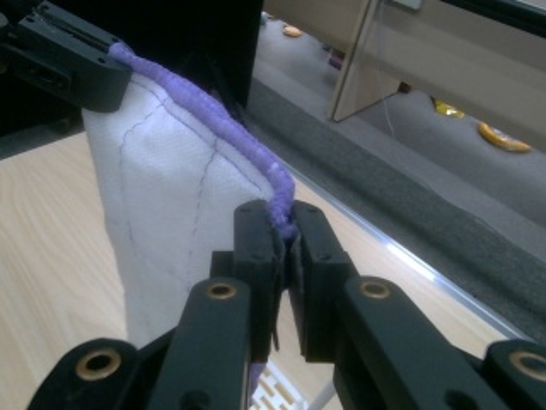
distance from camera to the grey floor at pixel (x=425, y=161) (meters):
1.742
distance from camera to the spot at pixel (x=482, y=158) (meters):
1.835
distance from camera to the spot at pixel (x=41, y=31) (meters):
0.124
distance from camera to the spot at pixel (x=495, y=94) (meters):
1.356
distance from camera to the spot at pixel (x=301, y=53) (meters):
2.320
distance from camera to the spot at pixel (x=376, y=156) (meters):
1.711
